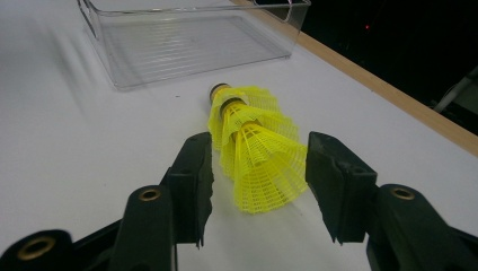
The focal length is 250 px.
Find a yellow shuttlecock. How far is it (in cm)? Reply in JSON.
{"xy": [263, 154], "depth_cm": 16.3}
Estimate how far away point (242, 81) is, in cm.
30.2
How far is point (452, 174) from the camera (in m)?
0.251
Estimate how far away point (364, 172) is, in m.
0.072
